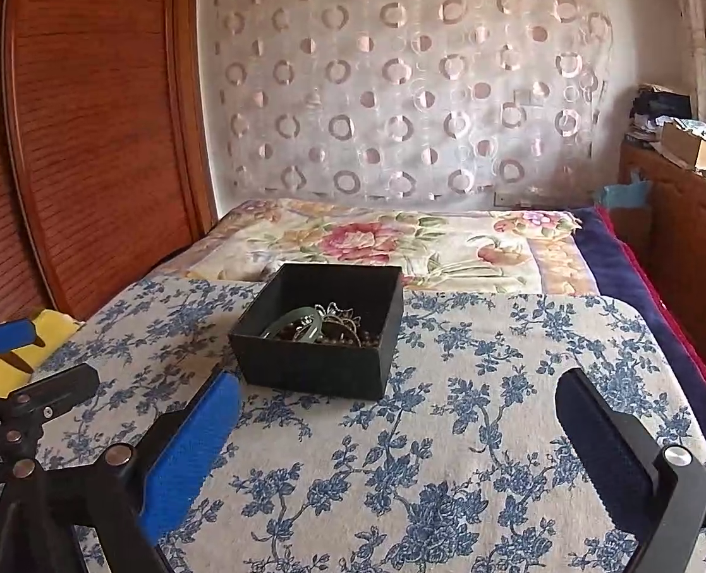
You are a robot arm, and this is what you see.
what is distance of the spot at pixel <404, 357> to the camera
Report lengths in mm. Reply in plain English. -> It's roughly 352 millimeters from the lens.
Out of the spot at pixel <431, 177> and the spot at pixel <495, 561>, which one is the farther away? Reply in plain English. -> It would be the spot at pixel <431, 177>.
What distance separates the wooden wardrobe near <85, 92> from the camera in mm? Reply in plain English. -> I'd say 815 millimeters.
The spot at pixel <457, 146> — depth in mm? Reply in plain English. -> Its depth is about 1982 millimeters.
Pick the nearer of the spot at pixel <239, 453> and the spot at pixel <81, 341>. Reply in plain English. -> The spot at pixel <239, 453> is nearer the lens.
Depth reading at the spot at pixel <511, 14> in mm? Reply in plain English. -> Estimated at 1534 millimeters.
